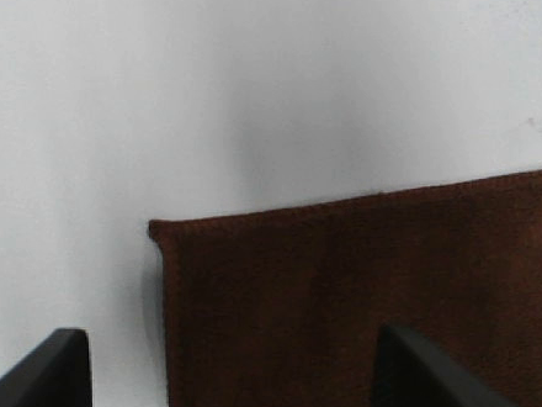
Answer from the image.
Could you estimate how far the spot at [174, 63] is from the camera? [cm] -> Looks like 19.4 cm.
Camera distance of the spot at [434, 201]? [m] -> About 0.197 m.
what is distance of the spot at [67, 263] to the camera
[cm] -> 18.6 cm from the camera.
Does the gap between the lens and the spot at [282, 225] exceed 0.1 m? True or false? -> True.
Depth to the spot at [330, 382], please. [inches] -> It's about 7.4 in away.
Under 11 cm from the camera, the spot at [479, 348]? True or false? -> False.
